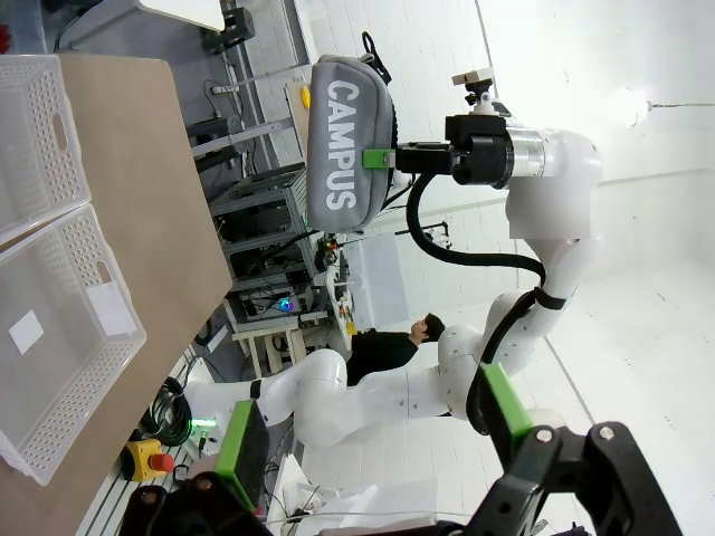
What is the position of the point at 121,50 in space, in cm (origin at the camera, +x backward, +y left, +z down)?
(-163.3, 118.4, -117.2)

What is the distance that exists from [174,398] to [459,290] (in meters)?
3.158

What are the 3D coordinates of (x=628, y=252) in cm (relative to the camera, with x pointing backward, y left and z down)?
(-317.1, -261.4, -22.4)

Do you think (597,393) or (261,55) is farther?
(261,55)

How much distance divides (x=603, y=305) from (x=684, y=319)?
0.736m

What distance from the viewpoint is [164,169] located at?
2.488 feet

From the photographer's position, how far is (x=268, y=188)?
2324 mm

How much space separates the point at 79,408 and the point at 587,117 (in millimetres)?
3671

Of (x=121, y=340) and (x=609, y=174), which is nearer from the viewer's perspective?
(x=121, y=340)

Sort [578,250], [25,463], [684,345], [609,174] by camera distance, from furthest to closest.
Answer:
1. [609,174]
2. [684,345]
3. [578,250]
4. [25,463]

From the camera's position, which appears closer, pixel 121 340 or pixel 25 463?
pixel 25 463

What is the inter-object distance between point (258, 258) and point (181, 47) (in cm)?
158.6

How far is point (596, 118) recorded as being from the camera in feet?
9.193

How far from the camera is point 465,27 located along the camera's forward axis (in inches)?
107.25

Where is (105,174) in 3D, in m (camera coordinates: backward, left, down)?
(-0.583, 0.412, -0.172)

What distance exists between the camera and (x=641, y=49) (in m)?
2.445

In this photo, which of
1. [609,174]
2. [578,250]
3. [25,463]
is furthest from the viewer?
[609,174]

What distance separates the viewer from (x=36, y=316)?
0.434 m

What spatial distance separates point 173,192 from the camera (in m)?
0.785

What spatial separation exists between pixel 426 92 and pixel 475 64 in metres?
0.475

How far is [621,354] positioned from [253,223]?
265.9 cm

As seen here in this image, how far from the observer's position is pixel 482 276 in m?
3.544

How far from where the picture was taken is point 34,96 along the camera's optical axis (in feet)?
1.262
